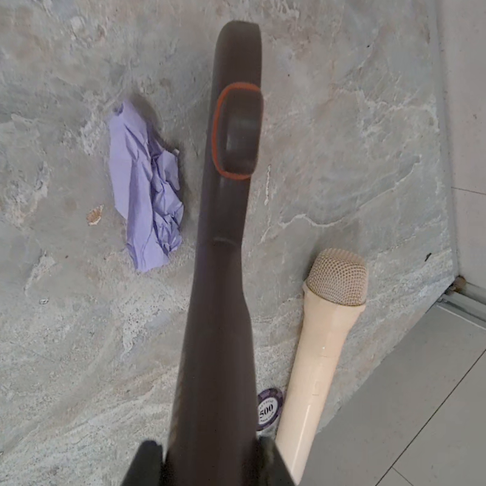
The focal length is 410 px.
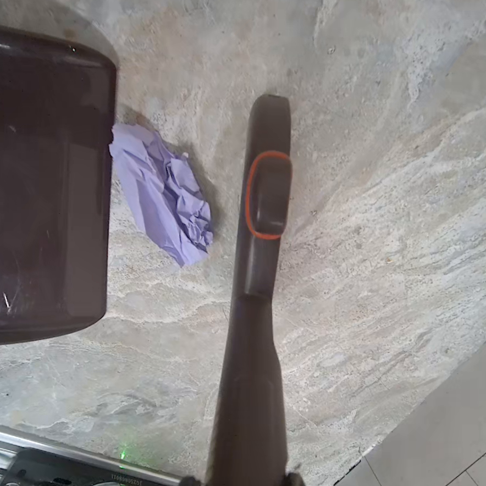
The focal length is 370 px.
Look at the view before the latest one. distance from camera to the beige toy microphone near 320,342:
0.33 meters
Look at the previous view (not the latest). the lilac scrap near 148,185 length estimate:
0.09 meters
